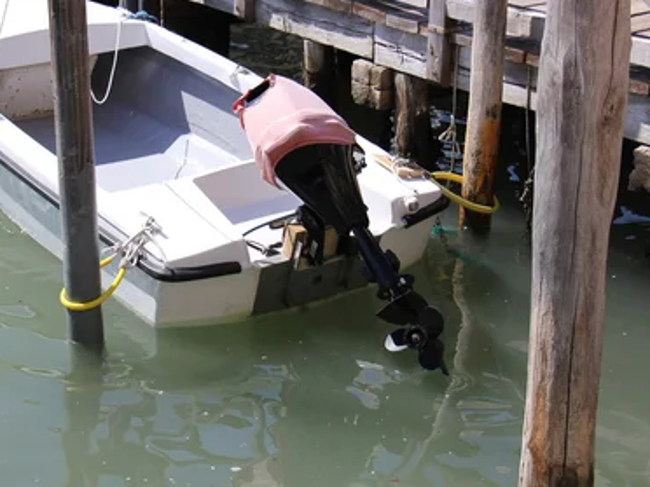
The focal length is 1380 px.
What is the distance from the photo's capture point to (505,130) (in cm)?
886

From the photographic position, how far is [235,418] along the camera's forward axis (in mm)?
5566

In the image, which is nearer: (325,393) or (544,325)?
(544,325)

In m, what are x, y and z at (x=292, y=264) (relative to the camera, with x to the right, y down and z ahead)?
(-0.14, 0.09, 6.06)

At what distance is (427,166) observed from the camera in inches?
314

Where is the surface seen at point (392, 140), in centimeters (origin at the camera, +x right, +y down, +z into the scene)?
(43, -66, 890)

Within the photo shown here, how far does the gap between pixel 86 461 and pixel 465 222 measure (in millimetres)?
2785

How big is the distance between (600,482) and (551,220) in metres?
1.73

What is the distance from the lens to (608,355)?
614 cm

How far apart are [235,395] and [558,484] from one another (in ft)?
6.42

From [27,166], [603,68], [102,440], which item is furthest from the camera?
[27,166]

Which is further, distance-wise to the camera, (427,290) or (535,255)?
(427,290)

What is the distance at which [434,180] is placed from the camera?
6.76 m

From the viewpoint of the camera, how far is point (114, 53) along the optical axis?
27.0 ft

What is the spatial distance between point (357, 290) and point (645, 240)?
1.79 metres

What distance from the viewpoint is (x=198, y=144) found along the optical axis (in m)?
7.73

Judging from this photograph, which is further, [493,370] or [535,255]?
[493,370]

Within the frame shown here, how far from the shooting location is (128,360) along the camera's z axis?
19.5 feet

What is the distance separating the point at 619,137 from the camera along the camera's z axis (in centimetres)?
381

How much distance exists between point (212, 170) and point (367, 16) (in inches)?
54.1

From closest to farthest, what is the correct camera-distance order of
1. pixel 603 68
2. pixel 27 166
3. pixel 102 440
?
pixel 603 68, pixel 102 440, pixel 27 166

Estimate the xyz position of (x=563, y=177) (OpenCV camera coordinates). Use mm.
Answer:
(646, -180, 3780)

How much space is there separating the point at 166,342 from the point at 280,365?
1.73 ft
